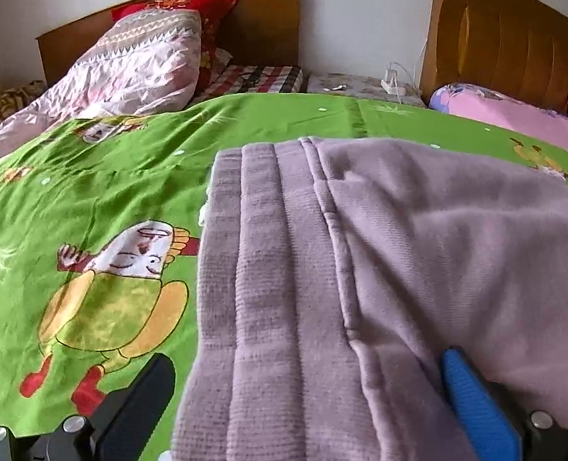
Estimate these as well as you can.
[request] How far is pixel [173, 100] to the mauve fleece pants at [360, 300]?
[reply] about 89cm
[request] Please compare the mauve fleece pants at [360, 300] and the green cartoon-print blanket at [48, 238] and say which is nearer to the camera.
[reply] the mauve fleece pants
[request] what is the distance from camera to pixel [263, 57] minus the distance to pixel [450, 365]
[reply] about 129cm
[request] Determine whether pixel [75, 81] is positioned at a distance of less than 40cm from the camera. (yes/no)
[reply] no
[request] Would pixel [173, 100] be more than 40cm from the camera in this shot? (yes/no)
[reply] yes
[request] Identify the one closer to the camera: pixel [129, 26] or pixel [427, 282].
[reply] pixel [427, 282]
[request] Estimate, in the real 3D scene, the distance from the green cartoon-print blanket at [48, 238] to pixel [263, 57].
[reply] about 143cm
